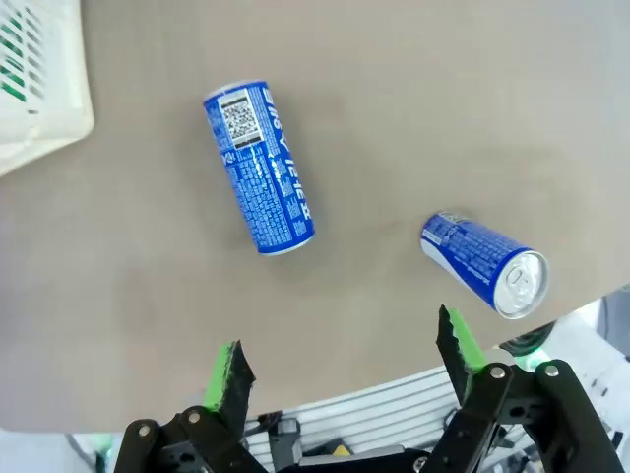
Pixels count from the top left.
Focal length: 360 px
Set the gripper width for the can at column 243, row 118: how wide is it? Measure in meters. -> 0.05
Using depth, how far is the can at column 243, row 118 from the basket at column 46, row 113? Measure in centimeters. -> 15
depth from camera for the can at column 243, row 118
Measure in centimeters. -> 24
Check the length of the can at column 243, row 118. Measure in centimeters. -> 13
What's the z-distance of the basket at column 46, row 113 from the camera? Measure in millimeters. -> 189
